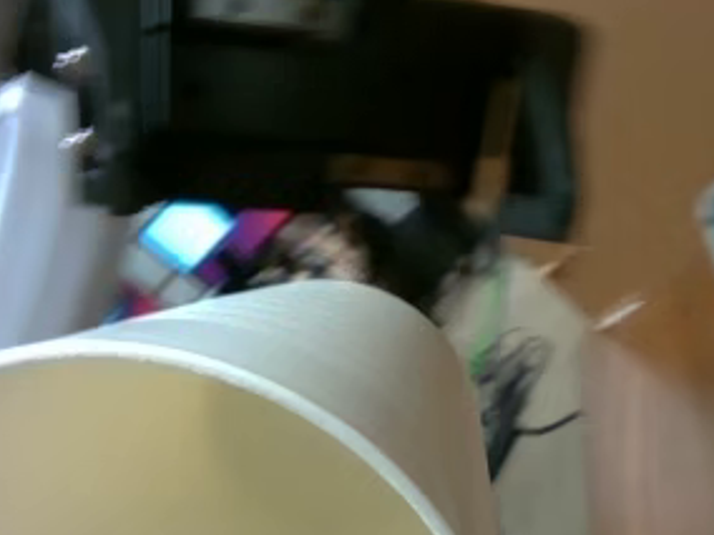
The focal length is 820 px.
The spot at (x=612, y=398) appears at a camera distance of 34 inches.
The estimated depth of the spot at (x=551, y=217) from the camera is 8 inches.
Straight-line distance, the spot at (x=109, y=448) to the spot at (x=612, y=398): 31 inches.
Straight-line distance, the spot at (x=551, y=217) to the spot at (x=230, y=91): 4 inches.
The Euclidean distance from the spot at (x=649, y=305) to the spot at (x=486, y=116) measures 29 inches.
Looking through the camera, the spot at (x=109, y=448) is about 5 inches away.
Looking through the camera, the spot at (x=230, y=91) is about 9 inches away.
The camera is separated from the spot at (x=390, y=116) by 10 inches.
